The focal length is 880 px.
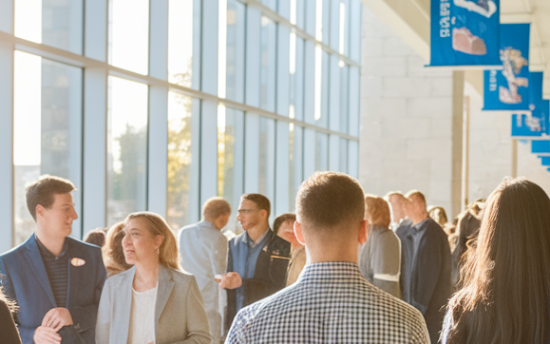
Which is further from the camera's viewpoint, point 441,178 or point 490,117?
point 490,117

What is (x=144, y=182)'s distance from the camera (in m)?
11.6

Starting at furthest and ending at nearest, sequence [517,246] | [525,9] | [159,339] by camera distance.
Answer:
[525,9]
[159,339]
[517,246]

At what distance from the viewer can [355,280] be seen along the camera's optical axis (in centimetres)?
247

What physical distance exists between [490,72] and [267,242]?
11.5 m

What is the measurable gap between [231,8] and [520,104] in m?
5.81

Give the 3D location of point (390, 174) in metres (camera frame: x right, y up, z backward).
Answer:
(2.66, -0.05, -20.24)

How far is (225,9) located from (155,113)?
275 cm

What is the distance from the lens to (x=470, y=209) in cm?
870

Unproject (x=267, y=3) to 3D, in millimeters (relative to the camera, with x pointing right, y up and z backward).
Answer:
(-96, 2849, -15509)

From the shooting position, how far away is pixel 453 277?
26.7 feet

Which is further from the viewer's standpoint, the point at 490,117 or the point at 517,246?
the point at 490,117

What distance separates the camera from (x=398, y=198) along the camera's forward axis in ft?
32.8

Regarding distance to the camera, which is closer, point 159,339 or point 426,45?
point 159,339

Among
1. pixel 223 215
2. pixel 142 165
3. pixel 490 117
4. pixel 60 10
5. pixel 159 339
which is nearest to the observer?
pixel 159 339

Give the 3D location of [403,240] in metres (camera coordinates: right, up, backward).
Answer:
(1.22, -0.65, -8.33)

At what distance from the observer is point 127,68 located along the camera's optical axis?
1088 cm

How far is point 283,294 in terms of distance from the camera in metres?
2.48

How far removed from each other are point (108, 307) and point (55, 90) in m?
5.42

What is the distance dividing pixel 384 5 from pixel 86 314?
38.8 ft

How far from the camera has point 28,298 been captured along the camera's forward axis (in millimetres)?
4462

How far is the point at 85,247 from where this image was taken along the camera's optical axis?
188 inches

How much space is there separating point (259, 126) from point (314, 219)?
12782 millimetres
